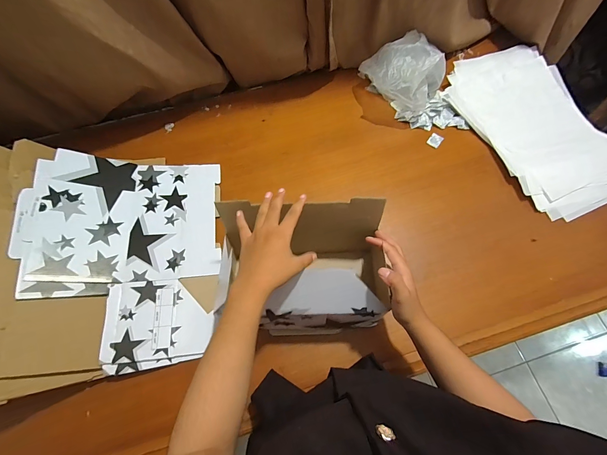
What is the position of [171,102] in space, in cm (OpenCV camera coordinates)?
(-35.3, -33.5, 77.3)

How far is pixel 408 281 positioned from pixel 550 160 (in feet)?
1.611

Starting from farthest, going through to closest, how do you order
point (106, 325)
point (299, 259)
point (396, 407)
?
point (106, 325) → point (299, 259) → point (396, 407)

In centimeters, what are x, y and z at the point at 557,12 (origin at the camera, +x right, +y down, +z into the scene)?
(58.2, -49.3, 66.2)

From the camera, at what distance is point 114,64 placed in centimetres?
57.6

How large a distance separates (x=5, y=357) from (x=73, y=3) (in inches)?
21.86

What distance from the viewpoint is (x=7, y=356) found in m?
0.442

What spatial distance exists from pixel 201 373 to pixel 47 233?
42.8cm

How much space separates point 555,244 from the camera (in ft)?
1.926

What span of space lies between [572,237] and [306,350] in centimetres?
58.9

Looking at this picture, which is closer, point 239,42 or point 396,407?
point 396,407

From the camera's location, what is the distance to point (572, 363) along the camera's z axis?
113.5 cm

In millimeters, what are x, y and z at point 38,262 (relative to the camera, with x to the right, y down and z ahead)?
(-456, 61, 497)

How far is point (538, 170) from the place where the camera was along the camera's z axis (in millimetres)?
630

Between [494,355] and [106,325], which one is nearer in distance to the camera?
[106,325]

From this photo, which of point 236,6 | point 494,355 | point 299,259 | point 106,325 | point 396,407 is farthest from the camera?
point 494,355

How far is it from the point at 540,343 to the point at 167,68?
1.599 m

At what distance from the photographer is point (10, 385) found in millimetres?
433

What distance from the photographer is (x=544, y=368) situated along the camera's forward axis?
1.131 meters

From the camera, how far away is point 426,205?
0.631 metres

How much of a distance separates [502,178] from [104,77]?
0.891 meters

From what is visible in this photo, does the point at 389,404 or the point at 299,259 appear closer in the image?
the point at 389,404

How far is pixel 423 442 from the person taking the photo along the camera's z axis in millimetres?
224
